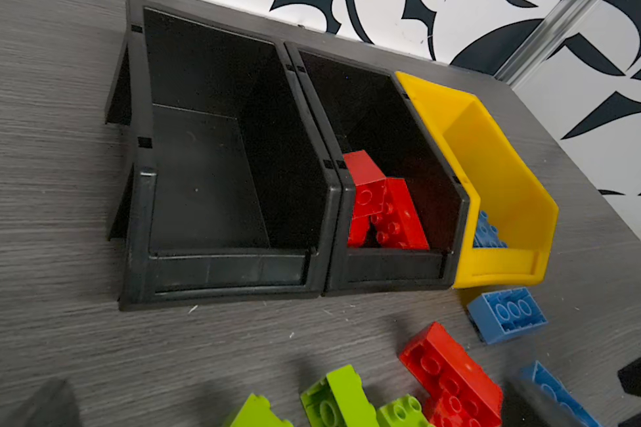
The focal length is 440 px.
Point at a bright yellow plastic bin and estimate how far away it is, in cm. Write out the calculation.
Location: (502, 185)
Opposite edges: (463, 92), (515, 284)
Span in pixels = sqrt((515 - 463)^2 + (284 - 92)^2) = 199 px
Physical span ≈ 19.5 cm
Depth = focal length * physical span / span in pixels = 440 * 19.5 / 199 = 43.1 cm
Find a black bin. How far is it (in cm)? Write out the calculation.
Location: (226, 213)
Opposite edges: (220, 27), (226, 297)
Span in pixels = sqrt((226 - 220)^2 + (297 - 27)^2) = 270 px
Physical span ≈ 19.1 cm
Depth = focal length * physical span / span in pixels = 440 * 19.1 / 270 = 31.1 cm
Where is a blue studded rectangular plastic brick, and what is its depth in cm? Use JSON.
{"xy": [506, 314], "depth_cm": 35.4}
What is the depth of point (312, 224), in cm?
27.6
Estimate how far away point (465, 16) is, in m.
0.723
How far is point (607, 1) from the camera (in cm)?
73.8
